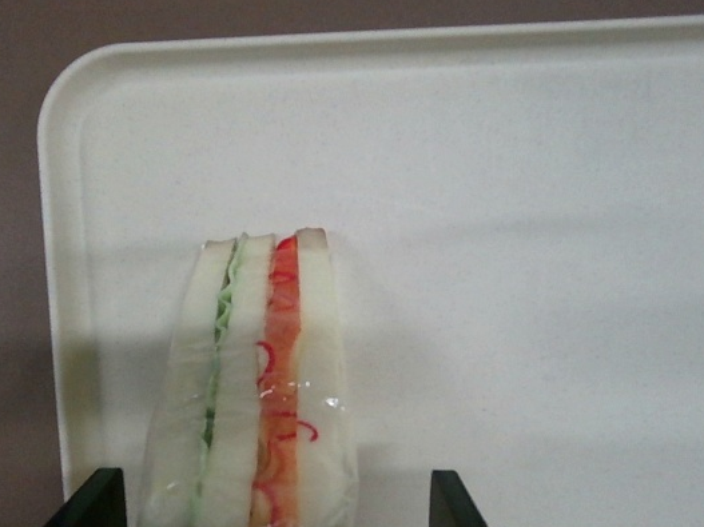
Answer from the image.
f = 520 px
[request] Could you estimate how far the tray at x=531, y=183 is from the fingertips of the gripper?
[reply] 144 mm
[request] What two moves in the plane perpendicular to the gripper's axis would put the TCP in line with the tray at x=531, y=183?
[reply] right: 95 mm, then up: 95 mm
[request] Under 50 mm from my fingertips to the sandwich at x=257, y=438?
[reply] yes
